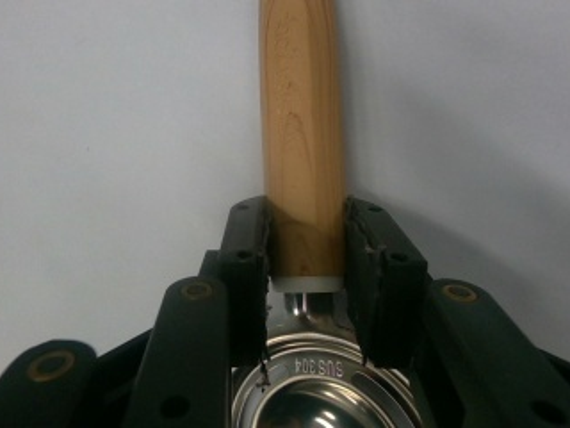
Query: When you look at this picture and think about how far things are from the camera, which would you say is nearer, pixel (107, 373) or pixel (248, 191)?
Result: pixel (107, 373)
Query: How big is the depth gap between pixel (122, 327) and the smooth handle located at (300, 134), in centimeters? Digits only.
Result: 3.7
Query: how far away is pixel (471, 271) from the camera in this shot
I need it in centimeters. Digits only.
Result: 11.0
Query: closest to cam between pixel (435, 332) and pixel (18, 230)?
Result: pixel (435, 332)
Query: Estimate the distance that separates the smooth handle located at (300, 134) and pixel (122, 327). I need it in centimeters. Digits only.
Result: 9.1
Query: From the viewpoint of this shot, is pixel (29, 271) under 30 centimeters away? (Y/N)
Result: Y
